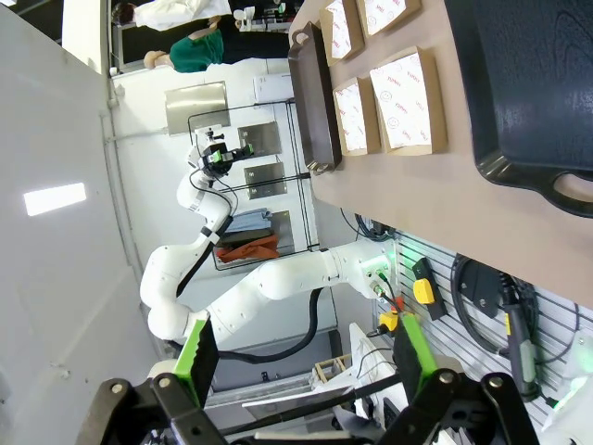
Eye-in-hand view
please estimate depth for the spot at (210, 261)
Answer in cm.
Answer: Somewhere near 426.3 centimeters.
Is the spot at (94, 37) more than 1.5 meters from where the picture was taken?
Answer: yes
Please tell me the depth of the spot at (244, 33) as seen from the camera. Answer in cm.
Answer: 255.9 centimeters or so.
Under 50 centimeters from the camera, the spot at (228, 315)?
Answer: no
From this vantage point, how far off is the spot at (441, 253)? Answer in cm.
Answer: Approximately 71.0 centimeters.
